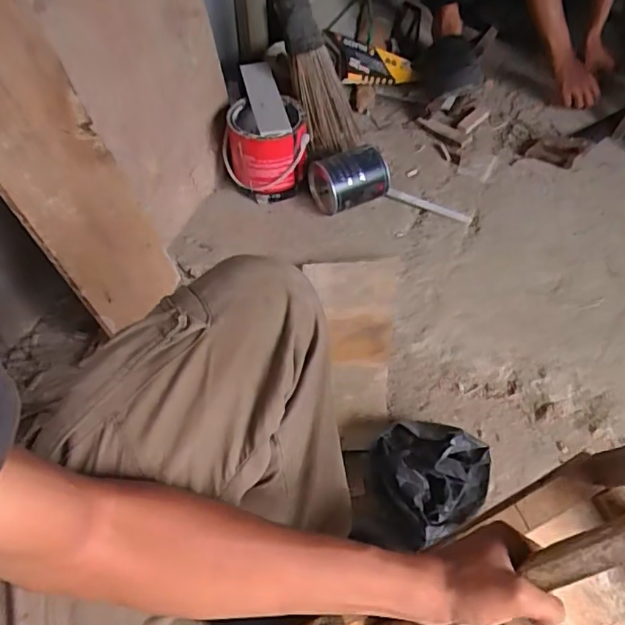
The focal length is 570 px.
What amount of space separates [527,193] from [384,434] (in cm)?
63.7

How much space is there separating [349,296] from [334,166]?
0.268 meters

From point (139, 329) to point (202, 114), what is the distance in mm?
779

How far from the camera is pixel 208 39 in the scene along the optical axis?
3.541 ft

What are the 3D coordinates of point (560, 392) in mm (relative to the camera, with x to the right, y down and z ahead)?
(392, 126, 895)

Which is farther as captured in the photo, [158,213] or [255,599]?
[158,213]

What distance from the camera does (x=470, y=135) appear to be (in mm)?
1280

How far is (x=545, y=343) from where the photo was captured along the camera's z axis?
0.922 m

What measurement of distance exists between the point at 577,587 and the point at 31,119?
788mm

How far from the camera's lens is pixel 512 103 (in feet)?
4.446

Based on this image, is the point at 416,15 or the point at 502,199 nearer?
the point at 502,199

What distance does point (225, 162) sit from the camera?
115.1 cm

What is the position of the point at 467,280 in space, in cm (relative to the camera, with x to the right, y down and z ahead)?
(27.8, -5.7, 101.1)

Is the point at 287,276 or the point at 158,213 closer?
the point at 287,276

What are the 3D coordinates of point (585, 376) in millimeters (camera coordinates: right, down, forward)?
(435, 102, 902)

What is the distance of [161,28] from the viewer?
902 millimetres

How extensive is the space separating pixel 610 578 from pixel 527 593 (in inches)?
7.32

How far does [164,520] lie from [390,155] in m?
1.021

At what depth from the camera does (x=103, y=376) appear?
1.373 feet

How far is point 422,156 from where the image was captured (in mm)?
1244

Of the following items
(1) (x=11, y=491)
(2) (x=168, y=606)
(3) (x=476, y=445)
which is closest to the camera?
(1) (x=11, y=491)

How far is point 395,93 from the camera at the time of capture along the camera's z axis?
1.356 m

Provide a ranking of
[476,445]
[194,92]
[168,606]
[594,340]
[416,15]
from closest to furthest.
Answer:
1. [168,606]
2. [476,445]
3. [594,340]
4. [194,92]
5. [416,15]
